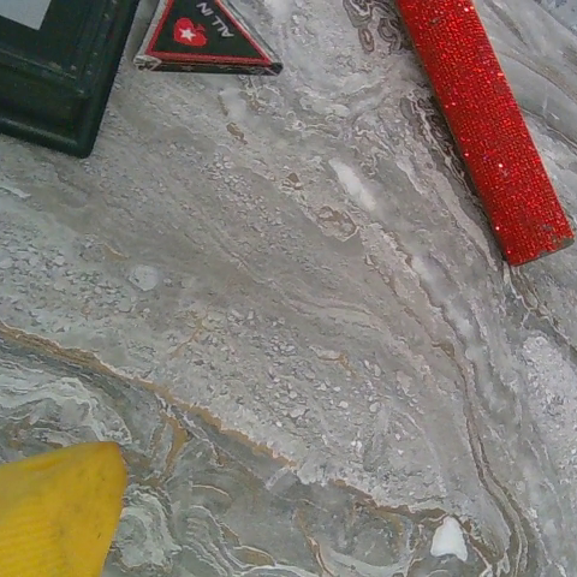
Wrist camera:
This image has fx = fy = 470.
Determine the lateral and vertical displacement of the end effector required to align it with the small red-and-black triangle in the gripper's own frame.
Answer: You point straight at the small red-and-black triangle after moving 3 inches left and 3 inches up.
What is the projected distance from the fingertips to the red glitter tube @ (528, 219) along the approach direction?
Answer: Depth-wise, along the approach, the red glitter tube lies in front of the fingers by 7 inches.
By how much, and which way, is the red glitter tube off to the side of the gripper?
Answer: The left/right displacement of the red glitter tube relative to the tool tip is 4 inches right.
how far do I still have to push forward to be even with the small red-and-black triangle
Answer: The remaining forward travel before the fingers are even with the small red-and-black triangle is 7 inches.
